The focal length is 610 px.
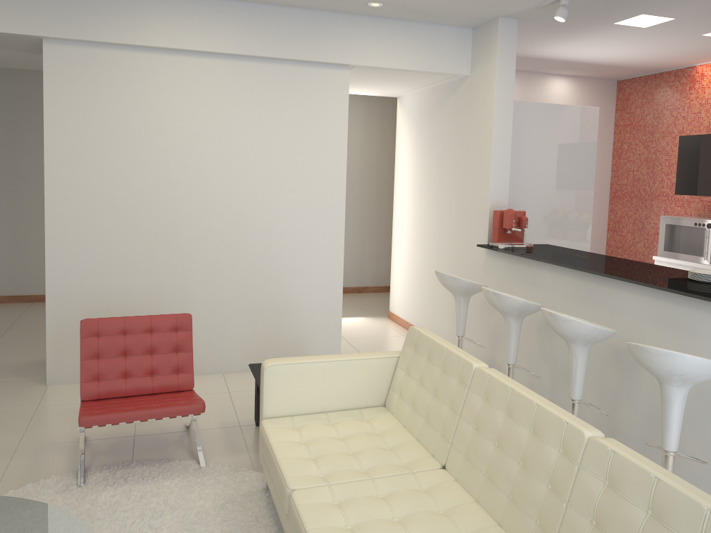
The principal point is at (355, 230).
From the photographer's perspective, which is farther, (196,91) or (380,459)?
(196,91)

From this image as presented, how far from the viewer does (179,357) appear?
4.08 metres

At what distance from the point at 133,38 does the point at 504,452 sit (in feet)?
13.6

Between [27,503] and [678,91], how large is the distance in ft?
25.0

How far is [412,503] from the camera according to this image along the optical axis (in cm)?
252

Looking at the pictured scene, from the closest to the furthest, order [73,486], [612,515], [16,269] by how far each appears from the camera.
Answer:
[612,515] < [73,486] < [16,269]

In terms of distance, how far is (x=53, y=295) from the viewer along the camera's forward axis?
4.95 meters

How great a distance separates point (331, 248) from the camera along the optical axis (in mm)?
5630

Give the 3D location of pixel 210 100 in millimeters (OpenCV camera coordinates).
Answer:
(-1227, -1096, 5183)

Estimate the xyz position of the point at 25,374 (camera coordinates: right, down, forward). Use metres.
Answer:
(-2.82, 1.23, 5.25)

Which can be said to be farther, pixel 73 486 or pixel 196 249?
pixel 196 249

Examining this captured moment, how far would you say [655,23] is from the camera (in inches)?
213

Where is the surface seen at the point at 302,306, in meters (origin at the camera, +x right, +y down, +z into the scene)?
(-0.48, 0.69, 5.60)

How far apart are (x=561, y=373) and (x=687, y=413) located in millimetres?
1114

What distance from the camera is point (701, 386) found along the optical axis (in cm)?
333

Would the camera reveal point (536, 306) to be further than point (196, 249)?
No

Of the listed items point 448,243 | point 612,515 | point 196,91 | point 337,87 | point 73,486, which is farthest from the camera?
point 448,243

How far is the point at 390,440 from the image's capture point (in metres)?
3.13

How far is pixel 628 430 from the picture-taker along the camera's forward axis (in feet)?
12.6

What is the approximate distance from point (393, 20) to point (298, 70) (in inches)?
38.6

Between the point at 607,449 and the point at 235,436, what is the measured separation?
279 cm

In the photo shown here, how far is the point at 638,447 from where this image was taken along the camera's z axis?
12.3 ft

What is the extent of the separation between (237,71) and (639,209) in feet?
18.0
